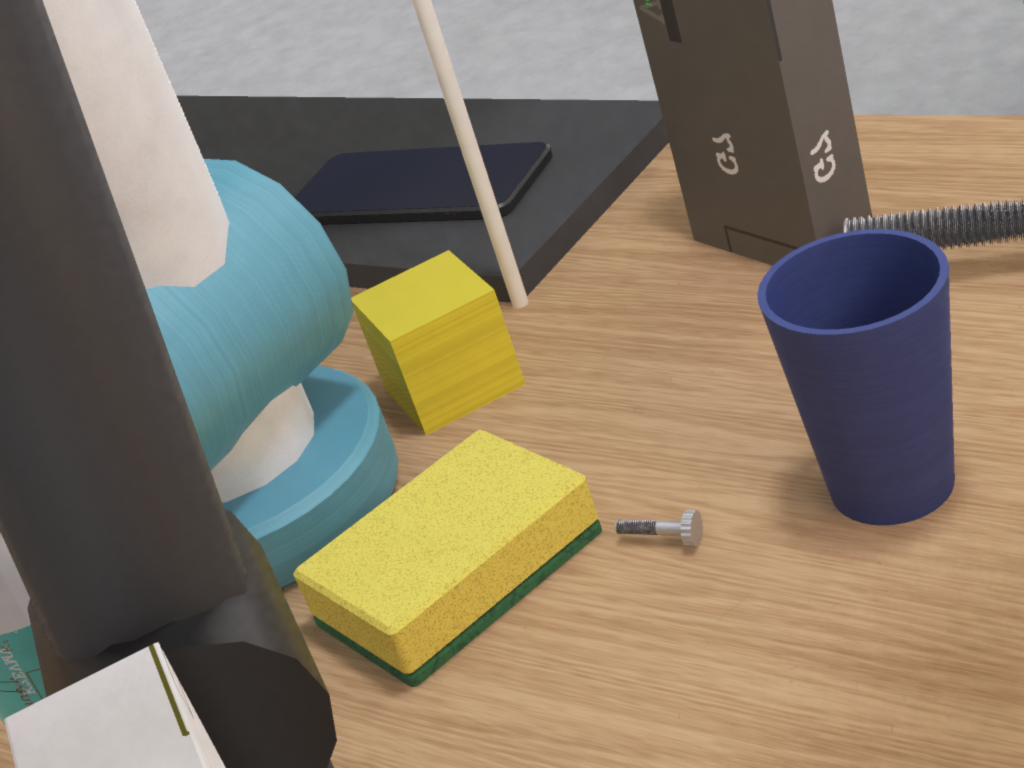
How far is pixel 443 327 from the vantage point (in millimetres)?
746

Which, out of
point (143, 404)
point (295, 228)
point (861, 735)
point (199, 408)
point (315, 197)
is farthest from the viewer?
point (315, 197)

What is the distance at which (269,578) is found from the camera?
0.483m

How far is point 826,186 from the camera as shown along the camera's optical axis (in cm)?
75.7

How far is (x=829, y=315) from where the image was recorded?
0.634m

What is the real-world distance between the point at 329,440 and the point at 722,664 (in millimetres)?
212

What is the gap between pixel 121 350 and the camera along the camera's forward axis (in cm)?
40.0

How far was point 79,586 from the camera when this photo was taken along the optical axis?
1.384 ft

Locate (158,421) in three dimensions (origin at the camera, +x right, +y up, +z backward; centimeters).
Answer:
(-8.8, -0.9, -41.4)

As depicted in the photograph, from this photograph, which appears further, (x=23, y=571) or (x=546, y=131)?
(x=546, y=131)

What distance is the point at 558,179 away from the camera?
905 mm

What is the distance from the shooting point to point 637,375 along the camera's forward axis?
757mm

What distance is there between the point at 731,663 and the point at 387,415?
0.254 meters

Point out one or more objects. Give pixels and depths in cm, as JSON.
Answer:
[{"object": "phone", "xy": [419, 184], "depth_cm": 92.9}, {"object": "sponge", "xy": [448, 555], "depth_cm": 63.8}]

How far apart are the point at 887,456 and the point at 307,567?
0.746 feet

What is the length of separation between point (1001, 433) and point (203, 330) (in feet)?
1.031

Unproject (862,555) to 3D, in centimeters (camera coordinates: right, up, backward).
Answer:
(13.0, -6.4, -61.9)
